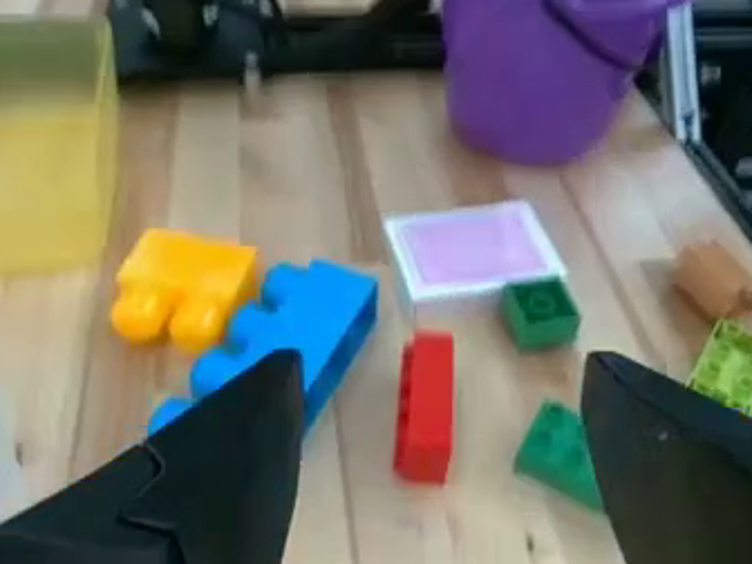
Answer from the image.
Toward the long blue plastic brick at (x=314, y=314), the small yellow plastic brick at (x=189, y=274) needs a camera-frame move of 0.067 metres to the right, 0.020 metres down and 0.018 metres back.
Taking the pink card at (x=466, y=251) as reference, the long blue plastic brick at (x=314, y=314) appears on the left side in the photo.
